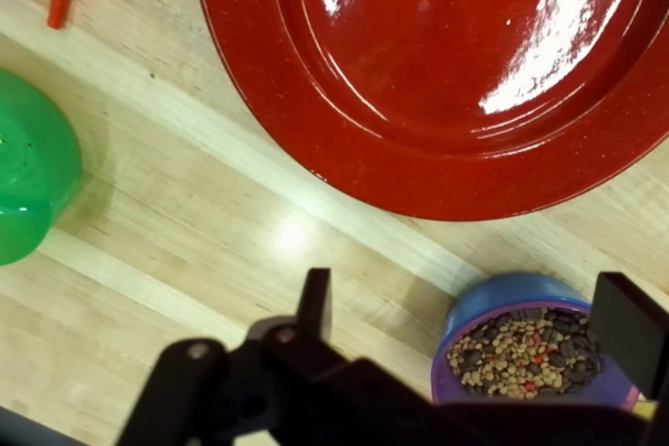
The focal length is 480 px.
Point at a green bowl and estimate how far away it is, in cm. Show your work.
Location: (16, 164)
Endpoints: (19, 77), (19, 259)
Size in the image = 259 - 77 = 182 px
Real size ≈ 10.5 cm
Distance from the camera = focal length × real size / size in the image = 480 × 10.5 / 182 = 27.7 cm
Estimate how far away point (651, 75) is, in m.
0.237
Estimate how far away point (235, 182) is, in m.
0.299
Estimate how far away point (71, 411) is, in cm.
40.6
